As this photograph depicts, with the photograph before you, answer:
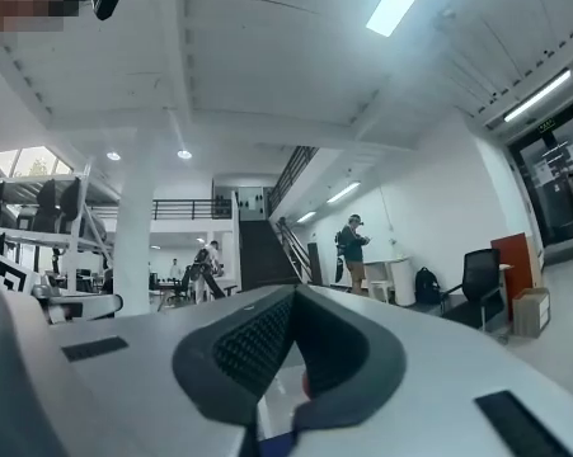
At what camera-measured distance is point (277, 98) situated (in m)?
1.71

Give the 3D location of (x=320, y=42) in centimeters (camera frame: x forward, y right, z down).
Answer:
(108.1, 25.7, -148.8)

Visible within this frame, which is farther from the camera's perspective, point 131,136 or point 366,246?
point 366,246

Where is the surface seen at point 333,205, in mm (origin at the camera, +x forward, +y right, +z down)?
(5023, 1270, -618)

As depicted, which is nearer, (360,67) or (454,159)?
(360,67)

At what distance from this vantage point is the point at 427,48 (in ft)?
2.98

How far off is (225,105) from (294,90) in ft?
2.51

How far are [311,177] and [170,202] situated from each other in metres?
4.96

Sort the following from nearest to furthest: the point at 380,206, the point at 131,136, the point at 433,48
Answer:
the point at 433,48
the point at 131,136
the point at 380,206

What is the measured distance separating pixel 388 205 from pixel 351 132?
1.69 m

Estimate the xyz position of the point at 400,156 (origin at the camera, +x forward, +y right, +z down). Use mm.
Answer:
(2783, 1971, -1186)

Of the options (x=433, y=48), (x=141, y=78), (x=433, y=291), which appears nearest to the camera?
(x=433, y=48)

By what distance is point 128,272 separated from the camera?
4.296ft

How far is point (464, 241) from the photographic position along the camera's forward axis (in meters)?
1.93

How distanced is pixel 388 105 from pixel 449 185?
146.3cm

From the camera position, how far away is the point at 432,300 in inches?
89.10

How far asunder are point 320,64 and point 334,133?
0.93 meters

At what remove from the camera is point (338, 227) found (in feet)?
15.96

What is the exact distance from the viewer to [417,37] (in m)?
0.90

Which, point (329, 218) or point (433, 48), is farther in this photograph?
point (329, 218)

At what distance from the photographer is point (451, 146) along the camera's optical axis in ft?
6.26

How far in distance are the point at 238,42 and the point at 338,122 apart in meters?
1.54

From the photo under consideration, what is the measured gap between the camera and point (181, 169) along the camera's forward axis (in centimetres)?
606.5
